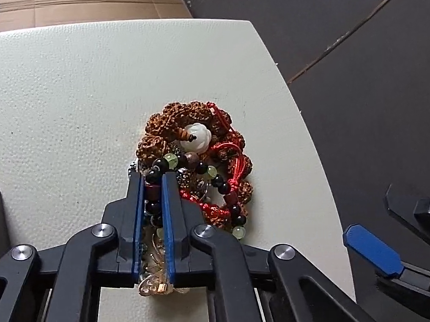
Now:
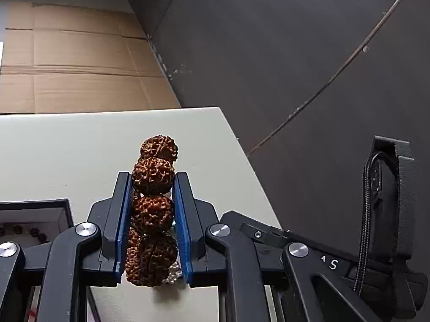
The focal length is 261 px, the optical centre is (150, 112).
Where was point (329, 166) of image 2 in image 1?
[372, 112]
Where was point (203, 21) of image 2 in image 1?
out of view
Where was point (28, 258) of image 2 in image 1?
on the gripper
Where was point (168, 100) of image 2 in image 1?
hidden
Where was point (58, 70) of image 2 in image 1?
[62, 1]
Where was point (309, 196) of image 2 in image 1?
[348, 145]
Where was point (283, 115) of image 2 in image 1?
[320, 46]
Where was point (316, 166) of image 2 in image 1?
[358, 110]
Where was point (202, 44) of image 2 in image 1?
out of view
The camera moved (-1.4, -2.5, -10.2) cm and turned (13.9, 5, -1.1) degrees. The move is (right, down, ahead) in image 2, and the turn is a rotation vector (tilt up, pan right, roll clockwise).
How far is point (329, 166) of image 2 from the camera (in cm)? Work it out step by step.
In image 1: (372, 112)
Lens distortion: too large to triangulate
Depth by eye: about 52.7 cm
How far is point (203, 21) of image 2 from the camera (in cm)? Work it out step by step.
In image 1: out of view, so can't triangulate
Depth by eye: about 92.0 cm
